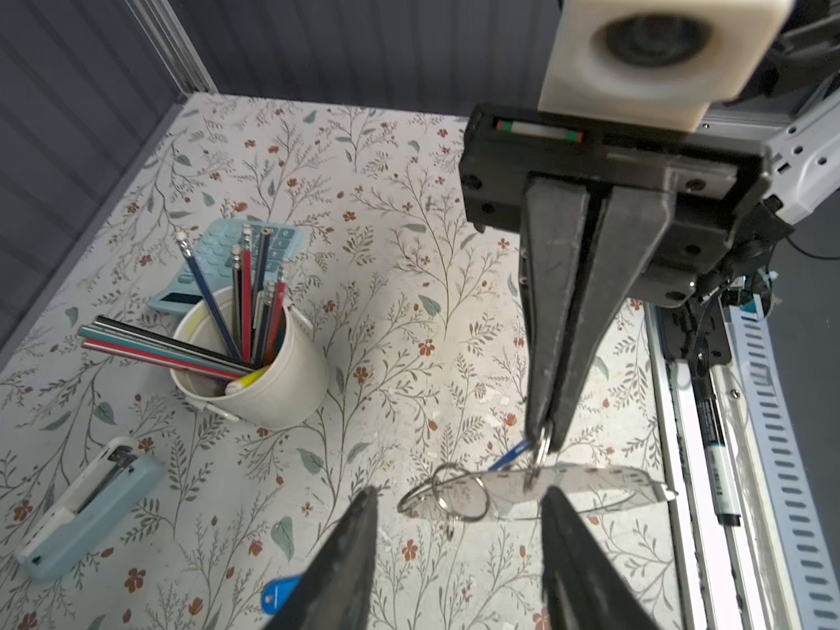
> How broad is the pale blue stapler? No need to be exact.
approximately 50mm
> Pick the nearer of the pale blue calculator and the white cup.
the white cup
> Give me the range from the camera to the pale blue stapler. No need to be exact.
approximately 336mm
